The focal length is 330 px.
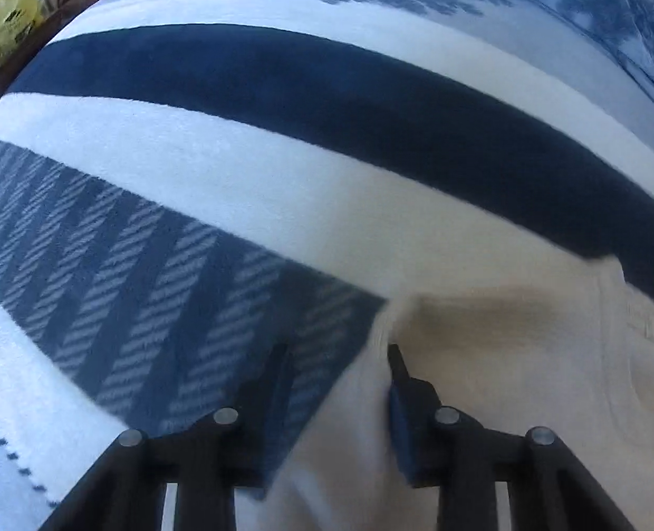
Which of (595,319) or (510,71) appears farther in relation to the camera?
(510,71)

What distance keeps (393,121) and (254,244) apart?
0.332 ft

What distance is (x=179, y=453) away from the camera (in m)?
0.064

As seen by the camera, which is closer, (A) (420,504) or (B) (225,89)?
(A) (420,504)

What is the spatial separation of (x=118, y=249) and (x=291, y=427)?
11.3 centimetres

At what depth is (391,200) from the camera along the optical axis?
0.145 meters

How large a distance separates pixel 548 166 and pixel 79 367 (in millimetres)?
279

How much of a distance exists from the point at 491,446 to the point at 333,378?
6.5 cm

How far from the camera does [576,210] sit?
0.491ft

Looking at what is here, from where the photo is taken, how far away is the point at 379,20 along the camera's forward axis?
20.4 cm

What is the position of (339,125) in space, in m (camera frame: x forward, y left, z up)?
(0.160, -0.006, 0.074)

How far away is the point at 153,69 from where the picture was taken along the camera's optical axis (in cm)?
18.0

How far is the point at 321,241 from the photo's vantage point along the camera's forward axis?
0.449 feet

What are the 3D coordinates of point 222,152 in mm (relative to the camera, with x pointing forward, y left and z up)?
(152, 53, 58)

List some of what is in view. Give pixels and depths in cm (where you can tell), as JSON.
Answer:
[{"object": "wide navy band", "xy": [339, 95]}, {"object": "yellow bag", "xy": [10, 18]}, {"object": "cream knit sweater", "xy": [525, 390], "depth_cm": 11.0}]

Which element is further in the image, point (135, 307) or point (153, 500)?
point (135, 307)

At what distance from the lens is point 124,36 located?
0.206m

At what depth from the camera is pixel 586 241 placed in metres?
0.143
